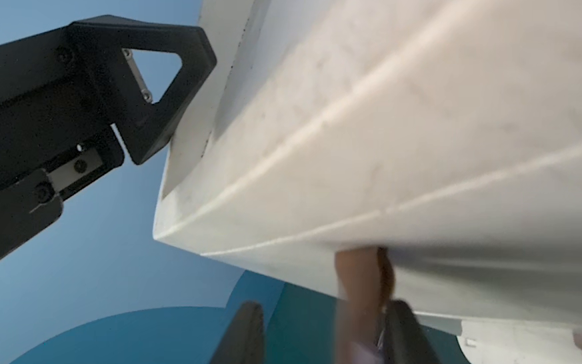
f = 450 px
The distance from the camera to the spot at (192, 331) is 79.1 centimetres.
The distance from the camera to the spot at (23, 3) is 58.6 centimetres.
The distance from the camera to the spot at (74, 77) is 19.2 centimetres.
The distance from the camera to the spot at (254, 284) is 78.4 centimetres.
